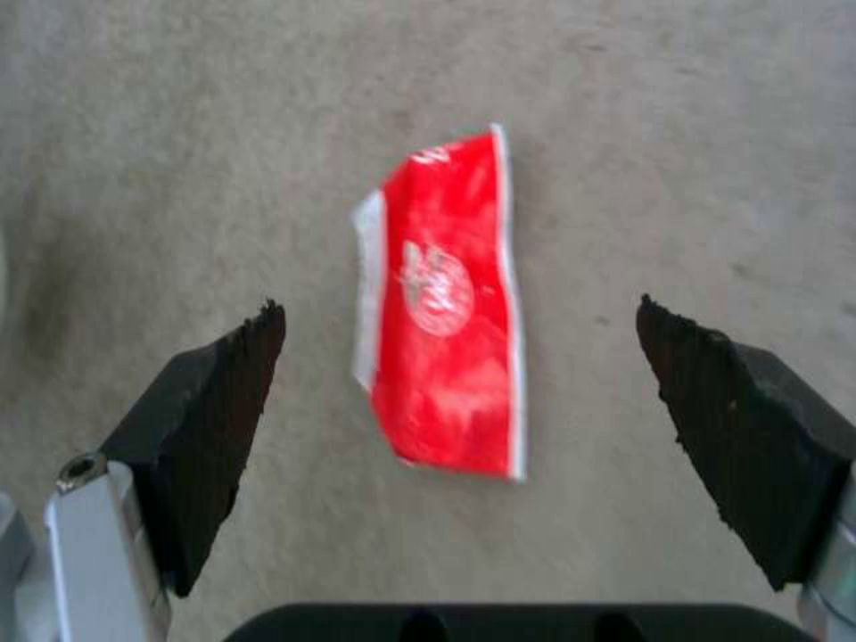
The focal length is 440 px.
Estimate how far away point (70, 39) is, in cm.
42.8
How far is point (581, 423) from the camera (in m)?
0.254
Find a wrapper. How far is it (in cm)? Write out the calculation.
Location: (446, 302)
Opposite edges: (357, 307), (519, 302)
Span in the image = √((519 - 357)² + (307 - 302)²) = 162 px
Real span ≈ 9.4 cm
Distance = focal length × real span / span in the image = 440 × 9.4 / 162 = 25.5 cm
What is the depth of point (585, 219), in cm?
26.7
